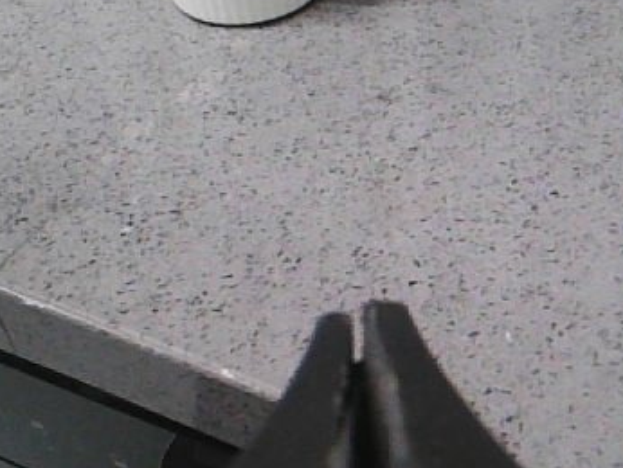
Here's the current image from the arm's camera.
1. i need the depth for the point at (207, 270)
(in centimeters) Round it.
30 cm
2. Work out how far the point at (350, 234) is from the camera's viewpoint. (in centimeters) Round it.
31 cm
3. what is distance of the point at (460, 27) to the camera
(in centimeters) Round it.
40 cm
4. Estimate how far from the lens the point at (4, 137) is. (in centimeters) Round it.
37 cm
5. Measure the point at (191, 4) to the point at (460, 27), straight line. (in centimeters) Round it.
13 cm
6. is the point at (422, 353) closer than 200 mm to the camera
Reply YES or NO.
YES
